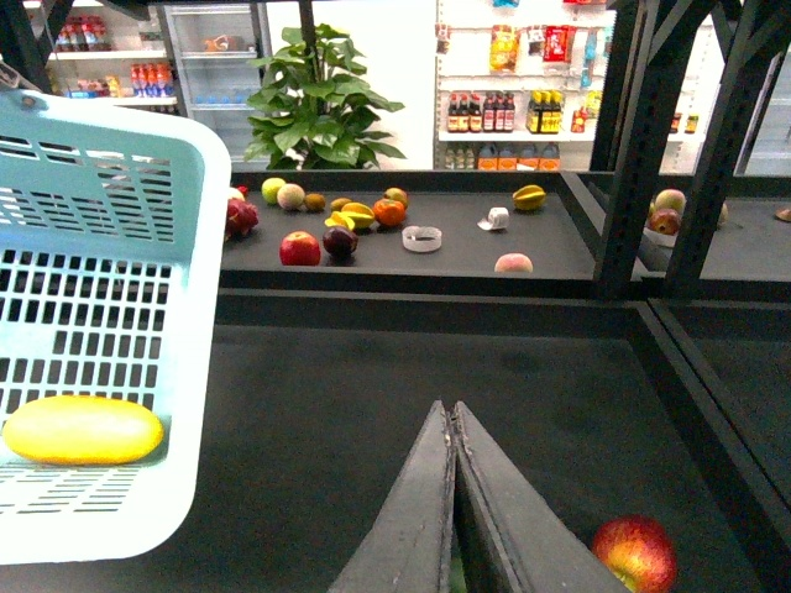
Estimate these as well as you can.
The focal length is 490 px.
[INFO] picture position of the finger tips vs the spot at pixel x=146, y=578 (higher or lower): higher
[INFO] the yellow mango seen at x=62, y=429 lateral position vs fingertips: 27.9 cm to the left
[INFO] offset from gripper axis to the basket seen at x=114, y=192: 24.0 cm to the left / 5.3 cm down
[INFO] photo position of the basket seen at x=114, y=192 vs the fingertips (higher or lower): higher
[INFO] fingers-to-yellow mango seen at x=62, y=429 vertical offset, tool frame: 21.7 cm down
